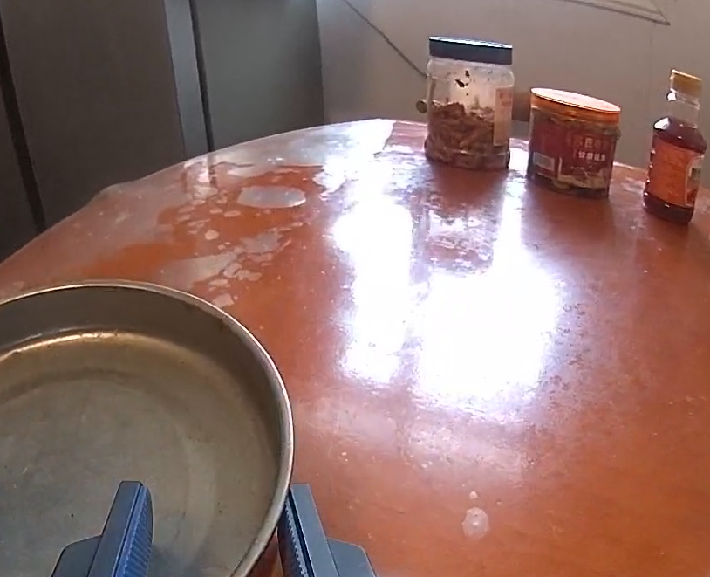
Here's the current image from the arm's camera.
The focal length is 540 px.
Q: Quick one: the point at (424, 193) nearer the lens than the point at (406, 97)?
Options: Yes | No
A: Yes
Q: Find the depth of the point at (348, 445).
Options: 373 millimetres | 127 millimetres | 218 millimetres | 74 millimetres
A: 218 millimetres
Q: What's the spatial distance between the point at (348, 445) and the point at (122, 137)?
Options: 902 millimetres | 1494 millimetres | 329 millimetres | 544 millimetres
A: 902 millimetres
